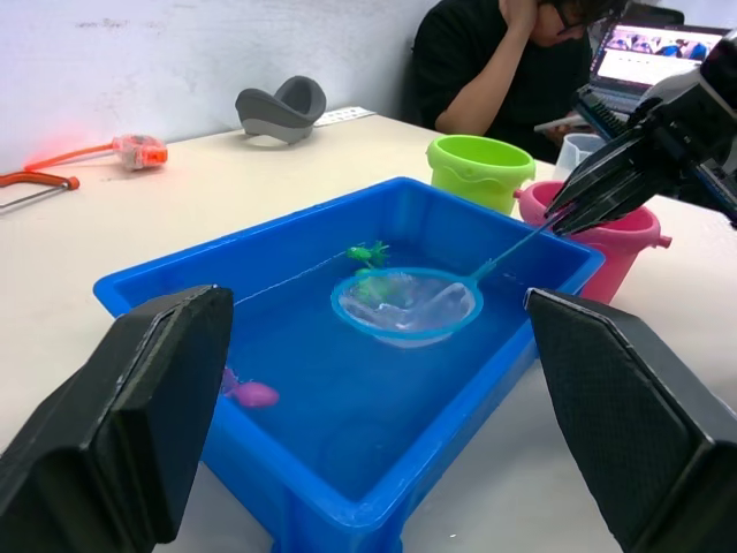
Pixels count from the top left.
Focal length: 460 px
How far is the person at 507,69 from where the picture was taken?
931 millimetres
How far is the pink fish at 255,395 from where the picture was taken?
255 millimetres
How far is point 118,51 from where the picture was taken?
610 millimetres
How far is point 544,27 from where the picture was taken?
887 millimetres
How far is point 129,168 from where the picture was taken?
600 millimetres
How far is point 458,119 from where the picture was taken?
982 millimetres
